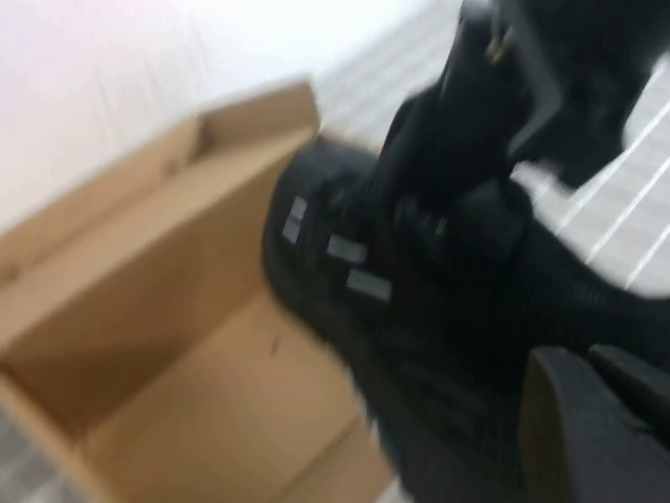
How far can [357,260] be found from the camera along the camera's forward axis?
24.9 cm

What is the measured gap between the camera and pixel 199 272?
0.504 meters

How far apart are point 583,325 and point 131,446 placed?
1.248ft

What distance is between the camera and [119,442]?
0.490 meters

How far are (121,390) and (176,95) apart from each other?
0.321 m

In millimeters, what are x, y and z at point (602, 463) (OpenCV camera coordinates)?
(30, 22, 72)

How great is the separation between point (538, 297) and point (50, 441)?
0.918 feet

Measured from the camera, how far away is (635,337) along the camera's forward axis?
20.7 cm

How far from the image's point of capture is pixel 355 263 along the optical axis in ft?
0.819

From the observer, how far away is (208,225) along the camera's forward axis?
1.605 ft

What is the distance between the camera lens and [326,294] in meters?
0.266

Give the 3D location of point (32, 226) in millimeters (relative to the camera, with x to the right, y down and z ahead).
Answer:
(-283, -37, 607)

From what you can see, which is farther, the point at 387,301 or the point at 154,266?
the point at 154,266

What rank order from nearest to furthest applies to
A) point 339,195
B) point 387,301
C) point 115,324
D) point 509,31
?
1. point 509,31
2. point 387,301
3. point 339,195
4. point 115,324

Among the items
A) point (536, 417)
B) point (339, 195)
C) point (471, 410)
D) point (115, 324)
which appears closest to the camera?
point (536, 417)

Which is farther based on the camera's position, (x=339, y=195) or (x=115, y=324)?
(x=115, y=324)

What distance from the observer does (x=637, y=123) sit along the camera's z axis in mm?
683

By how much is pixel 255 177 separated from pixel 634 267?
330 mm

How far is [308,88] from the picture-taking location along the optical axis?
532mm

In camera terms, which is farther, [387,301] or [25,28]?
[25,28]

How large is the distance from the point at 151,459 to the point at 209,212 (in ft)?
0.625

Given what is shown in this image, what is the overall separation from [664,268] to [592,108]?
0.439 metres

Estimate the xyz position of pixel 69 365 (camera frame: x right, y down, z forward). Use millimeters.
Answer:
(-184, 70, 449)
